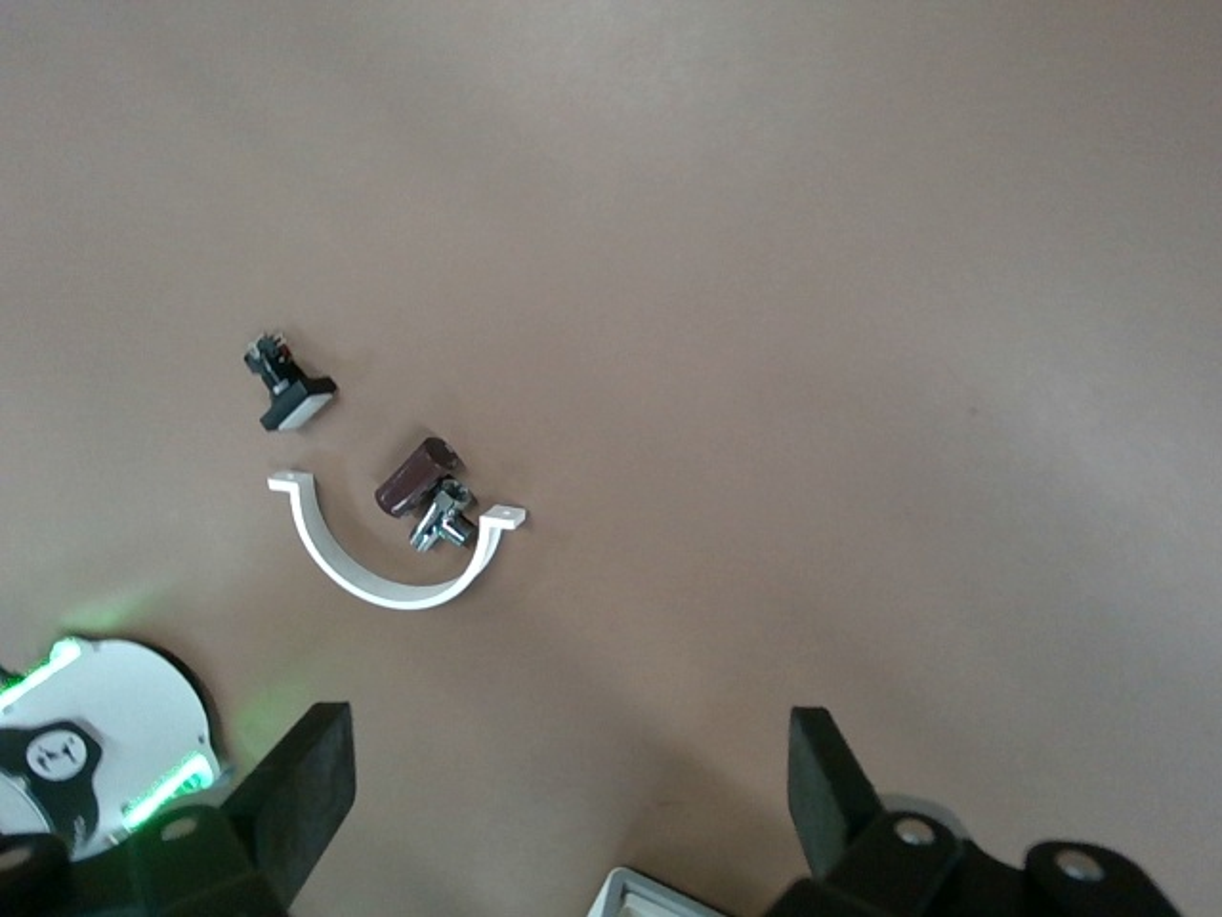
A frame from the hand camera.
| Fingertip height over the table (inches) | 13.5 |
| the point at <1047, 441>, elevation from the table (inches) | 0.0 |
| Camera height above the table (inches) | 18.6 |
